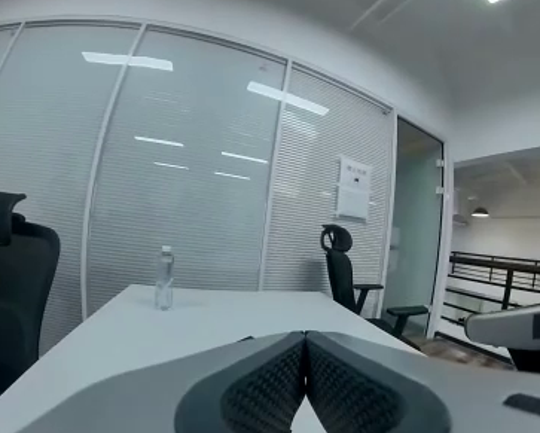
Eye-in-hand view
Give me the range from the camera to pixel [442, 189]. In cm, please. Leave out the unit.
209
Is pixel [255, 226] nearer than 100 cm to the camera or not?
no
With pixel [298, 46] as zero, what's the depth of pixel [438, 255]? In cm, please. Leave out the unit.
44
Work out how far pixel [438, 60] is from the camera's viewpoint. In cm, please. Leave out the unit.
209
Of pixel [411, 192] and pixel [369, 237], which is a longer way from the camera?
pixel [411, 192]
